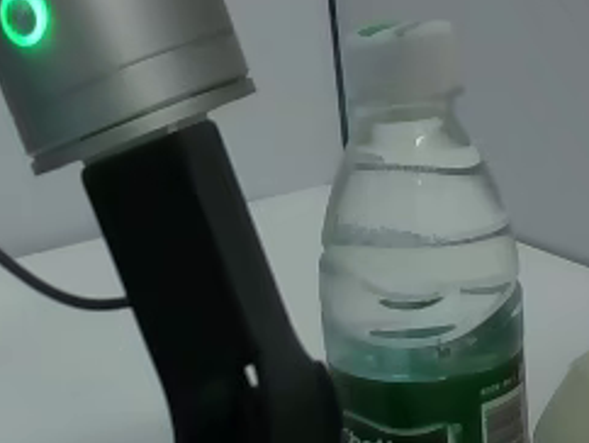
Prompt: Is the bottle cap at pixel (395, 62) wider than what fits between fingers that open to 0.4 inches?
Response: yes

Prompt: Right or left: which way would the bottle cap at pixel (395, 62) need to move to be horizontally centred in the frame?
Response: left

